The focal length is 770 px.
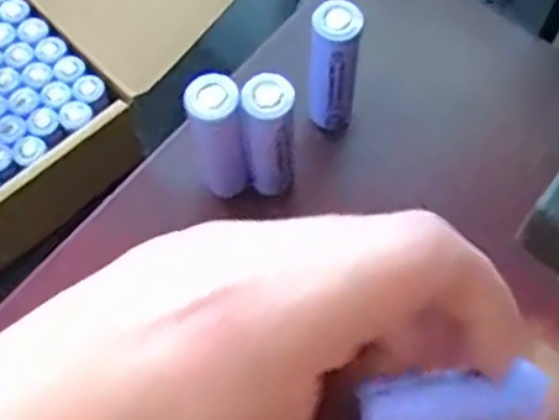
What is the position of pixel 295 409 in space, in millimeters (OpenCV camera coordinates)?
(3, 39, 150)

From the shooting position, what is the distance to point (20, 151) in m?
0.339

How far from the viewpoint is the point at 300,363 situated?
0.147 m

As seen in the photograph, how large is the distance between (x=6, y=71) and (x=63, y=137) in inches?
1.73

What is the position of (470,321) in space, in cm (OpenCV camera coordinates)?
(4.4, 2.5, 17.4)

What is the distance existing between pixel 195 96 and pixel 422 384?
9.4cm

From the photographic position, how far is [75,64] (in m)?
0.357

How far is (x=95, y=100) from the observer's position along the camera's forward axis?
1.150 feet

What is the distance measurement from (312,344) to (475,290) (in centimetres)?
4.2

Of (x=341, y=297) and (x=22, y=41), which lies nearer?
(x=341, y=297)

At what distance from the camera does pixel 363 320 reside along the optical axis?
15.2cm

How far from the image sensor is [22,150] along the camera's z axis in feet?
1.110

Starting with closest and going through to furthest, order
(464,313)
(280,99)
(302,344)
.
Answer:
(302,344), (464,313), (280,99)

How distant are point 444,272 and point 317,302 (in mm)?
29

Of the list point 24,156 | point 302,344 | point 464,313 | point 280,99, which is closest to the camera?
point 302,344

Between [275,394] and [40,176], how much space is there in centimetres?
21.9

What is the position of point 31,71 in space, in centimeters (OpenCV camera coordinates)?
(-11.2, -6.3, 35.4)

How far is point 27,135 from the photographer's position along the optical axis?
342mm

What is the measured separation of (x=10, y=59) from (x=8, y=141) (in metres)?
0.041

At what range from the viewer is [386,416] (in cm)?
17.4

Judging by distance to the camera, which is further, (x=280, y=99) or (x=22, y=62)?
(x=22, y=62)

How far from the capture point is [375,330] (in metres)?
0.154

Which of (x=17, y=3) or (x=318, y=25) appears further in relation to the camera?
(x=17, y=3)
